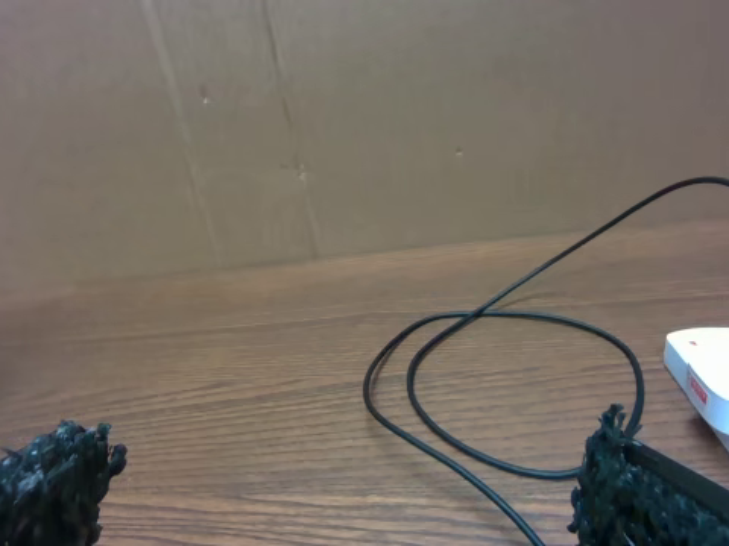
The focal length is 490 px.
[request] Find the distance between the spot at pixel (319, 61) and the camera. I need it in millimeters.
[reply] 558 mm
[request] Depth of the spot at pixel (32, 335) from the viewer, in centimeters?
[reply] 59.5 cm
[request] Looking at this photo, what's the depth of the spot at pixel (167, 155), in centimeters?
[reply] 62.8 cm
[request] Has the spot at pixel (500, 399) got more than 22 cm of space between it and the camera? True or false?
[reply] true
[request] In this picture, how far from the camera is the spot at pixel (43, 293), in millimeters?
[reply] 723 mm
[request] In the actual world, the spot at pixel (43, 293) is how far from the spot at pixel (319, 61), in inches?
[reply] 21.2 in
